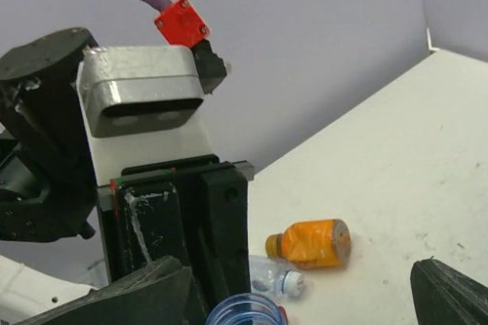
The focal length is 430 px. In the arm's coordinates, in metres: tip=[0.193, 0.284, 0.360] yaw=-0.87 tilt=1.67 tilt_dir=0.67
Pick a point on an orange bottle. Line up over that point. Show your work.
Orange bottle: at (311, 244)
Spot straight below the gripper: below the image
Offset right in the image: about -0.091 m
Offset up in the image: about 0.290 m
Image right, in the arm's axes = (cos(yaw), sin(yaw)) = (cos(-0.87), sin(-0.87)) = (0.645, -0.764)
Image up, in the arm's axes = (-sin(yaw), cos(yaw)) = (0.764, 0.645)
Move = offset right * image right + offset up * image up = -0.091 * (0.645, -0.764) + 0.290 * (0.764, 0.645) = (0.163, 0.257) m
Goal = tip + move = (0.193, 0.284) + (0.163, 0.257) = (0.356, 0.541) m
Distance to move = sqrt(0.163^2 + 0.257^2) = 0.304 m
Lined up before the move (within 0.02 m)? 0.304 >= 0.02, so no
